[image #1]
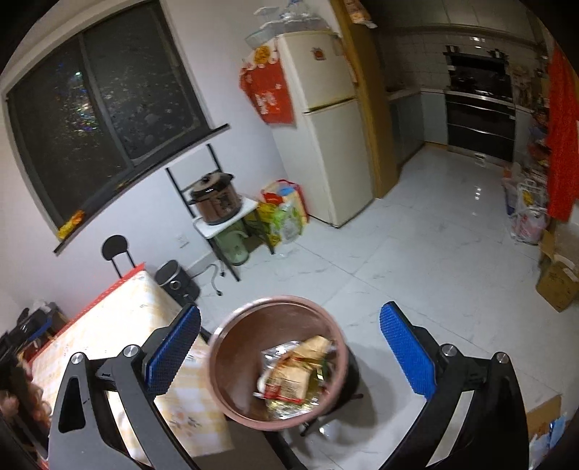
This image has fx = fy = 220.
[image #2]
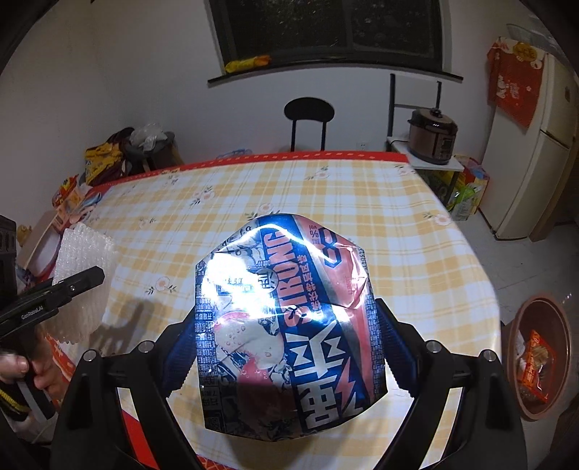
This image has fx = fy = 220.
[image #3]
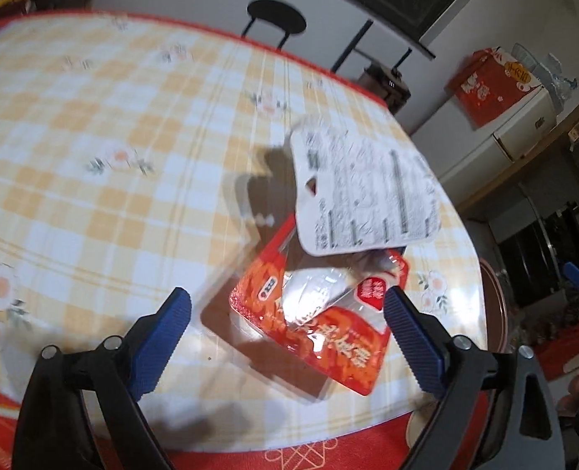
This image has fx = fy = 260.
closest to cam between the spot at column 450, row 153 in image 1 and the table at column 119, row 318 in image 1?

table at column 119, row 318 in image 1

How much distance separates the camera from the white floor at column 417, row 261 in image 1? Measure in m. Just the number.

1.17

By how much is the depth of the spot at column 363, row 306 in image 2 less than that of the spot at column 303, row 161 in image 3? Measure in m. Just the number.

0.09

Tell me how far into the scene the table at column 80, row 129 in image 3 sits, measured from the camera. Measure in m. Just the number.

0.18

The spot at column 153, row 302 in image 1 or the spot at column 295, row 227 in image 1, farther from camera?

spot at column 295, row 227 in image 1

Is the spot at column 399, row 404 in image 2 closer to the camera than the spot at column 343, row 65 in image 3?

yes

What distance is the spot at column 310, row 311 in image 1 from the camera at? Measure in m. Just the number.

0.39

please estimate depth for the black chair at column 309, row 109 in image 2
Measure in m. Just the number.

0.85

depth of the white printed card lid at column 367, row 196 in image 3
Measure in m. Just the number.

0.21

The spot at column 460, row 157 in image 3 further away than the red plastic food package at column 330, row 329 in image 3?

yes

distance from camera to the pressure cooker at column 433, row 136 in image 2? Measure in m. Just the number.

0.83

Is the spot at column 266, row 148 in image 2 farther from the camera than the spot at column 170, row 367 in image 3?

yes

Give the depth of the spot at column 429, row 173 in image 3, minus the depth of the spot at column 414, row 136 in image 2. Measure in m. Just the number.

-0.71

